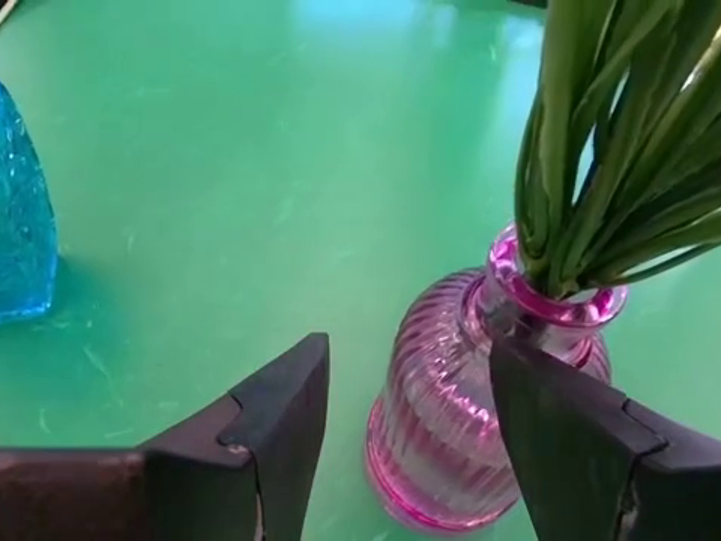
### Given 80 millimetres, is point (250,430) nearer the camera than that?
Yes.

### Estimate the distance that separates point (570,377) and point (75,247). (in mm)
263 millimetres.

### What's the spatial distance between point (512,197) and point (36,444) in mm?
286 millimetres.

### How far does point (75,247) lie from the point of view of this shot in mm?
262 millimetres.

### At what distance from the camera does point (570,377) appear in mm?
81 millimetres.

### As seen in the photo, which lies farther from the camera: point (512,197) or point (36,444)?
Point (512,197).

### Need depth of point (714,448) from the camera. (in mm)
60 millimetres.

### please estimate depth for point (93,125)
(in mm)
330 millimetres.

